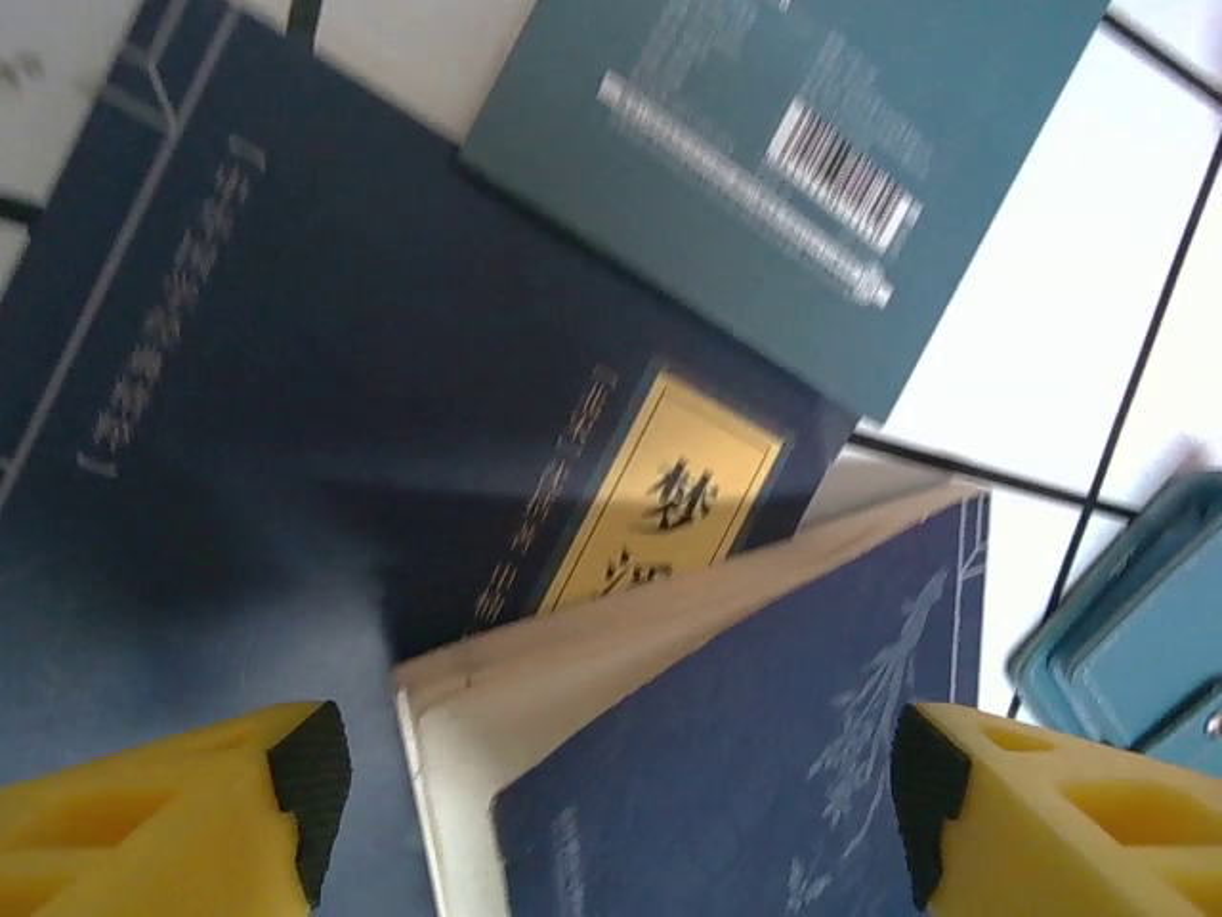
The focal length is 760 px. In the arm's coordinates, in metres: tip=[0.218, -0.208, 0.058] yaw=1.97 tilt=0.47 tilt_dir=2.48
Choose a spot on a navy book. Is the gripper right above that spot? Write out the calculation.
Navy book: pixel (287, 383)
Spot straight below the gripper: (540, 637)
Gap right in the image ≈ -0.034 m
Gap up in the image ≈ 0.040 m
Image right, in the arm's axes = (cos(yaw), sin(yaw)) = (cos(1.97), sin(1.97)) = (-0.389, 0.921)
Image up, in the arm's axes = (-sin(yaw), cos(yaw)) = (-0.921, -0.389)
Move = gap right × image right + gap up × image up = -0.034 × (-0.389, 0.921) + 0.040 × (-0.921, -0.389) = (-0.024, -0.047) m
New position = tip + move = (0.218, -0.208) + (-0.024, -0.047) = (0.194, -0.255) m
Length of the move = √((-0.024)² + (-0.047)²) = 0.053 m
Lined up (within 0.02 m)? 0.053 ≥ 0.02, so no
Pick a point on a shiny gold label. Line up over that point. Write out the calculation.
Shiny gold label: pixel (659, 507)
Spot straight below the gripper: (540, 637)
Gap right in the image ≈ 0.025 m
Gap up in the image ≈ 0.016 m
Image right, in the arm's axes = (cos(yaw), sin(yaw)) = (cos(1.97), sin(1.97)) = (-0.389, 0.921)
Image up, in the arm's axes = (-sin(yaw), cos(yaw)) = (-0.921, -0.389)
Move = gap right × image right + gap up × image up = 0.025 × (-0.389, 0.921) + 0.016 × (-0.921, -0.389) = (-0.024, 0.017) m
New position = tip + move = (0.218, -0.208) + (-0.024, 0.017) = (0.194, -0.191) m
Length of the move = √((-0.024)² + 0.017²) = 0.029 m
Lined up before the move (within 0.02 m)? 0.029 ≥ 0.02, so no
